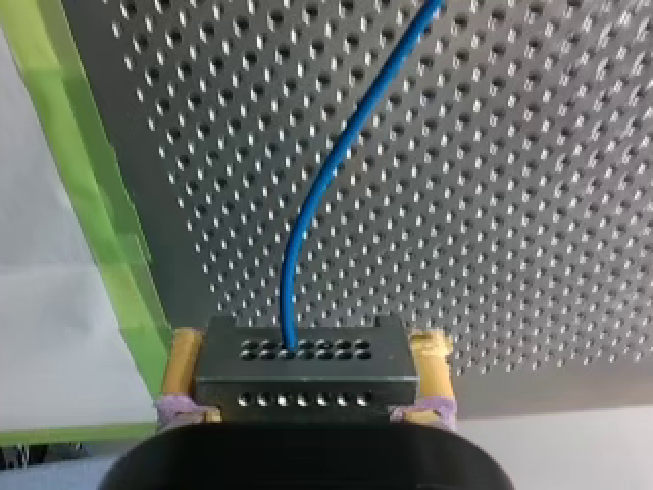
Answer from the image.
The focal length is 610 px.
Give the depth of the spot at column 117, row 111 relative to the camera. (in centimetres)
38.2 centimetres.

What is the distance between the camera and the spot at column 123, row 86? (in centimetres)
37.3 centimetres.

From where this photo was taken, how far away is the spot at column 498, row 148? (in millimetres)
397 millimetres.

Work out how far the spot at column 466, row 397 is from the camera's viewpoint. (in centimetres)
53.6 centimetres.

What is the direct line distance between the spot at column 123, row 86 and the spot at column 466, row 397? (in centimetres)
37.2 centimetres.

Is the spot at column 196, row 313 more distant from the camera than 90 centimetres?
No.

